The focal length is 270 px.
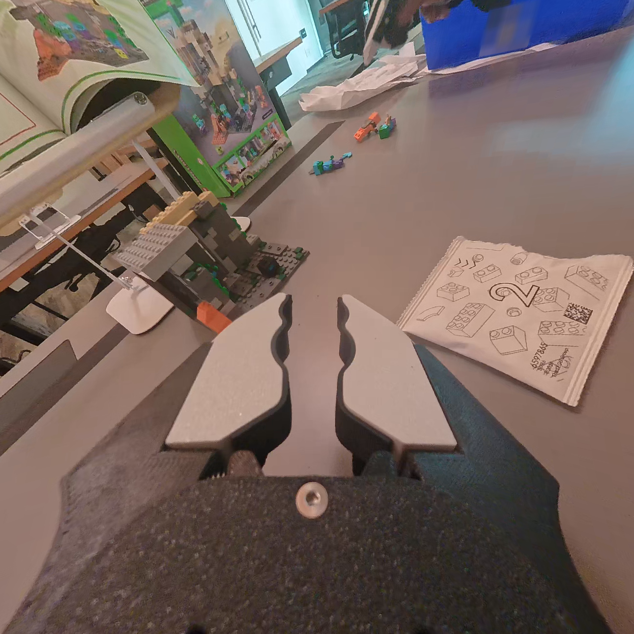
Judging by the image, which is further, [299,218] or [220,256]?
[299,218]

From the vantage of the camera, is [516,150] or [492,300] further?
[516,150]

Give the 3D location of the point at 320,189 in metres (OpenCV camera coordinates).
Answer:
(0.005, -0.182, 0.379)

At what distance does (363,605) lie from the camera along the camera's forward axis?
38mm

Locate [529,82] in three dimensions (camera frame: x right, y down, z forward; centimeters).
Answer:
(26.6, -29.4, 33.3)

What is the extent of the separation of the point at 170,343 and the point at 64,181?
20.0 centimetres

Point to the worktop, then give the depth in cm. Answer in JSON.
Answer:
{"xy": [446, 178], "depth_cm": 28.0}

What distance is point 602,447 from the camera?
0.387 feet

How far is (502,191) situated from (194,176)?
1.642 ft

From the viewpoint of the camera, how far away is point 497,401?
144 mm

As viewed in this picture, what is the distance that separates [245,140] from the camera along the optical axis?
48.5 cm

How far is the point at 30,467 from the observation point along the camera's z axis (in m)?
0.259

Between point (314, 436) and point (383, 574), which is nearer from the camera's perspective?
point (383, 574)

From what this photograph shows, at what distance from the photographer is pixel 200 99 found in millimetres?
421

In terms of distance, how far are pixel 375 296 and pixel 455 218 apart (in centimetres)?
10.6

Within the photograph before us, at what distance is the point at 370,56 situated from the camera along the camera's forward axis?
0.438 meters

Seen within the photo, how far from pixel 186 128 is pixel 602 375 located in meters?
0.553

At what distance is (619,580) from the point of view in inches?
3.78
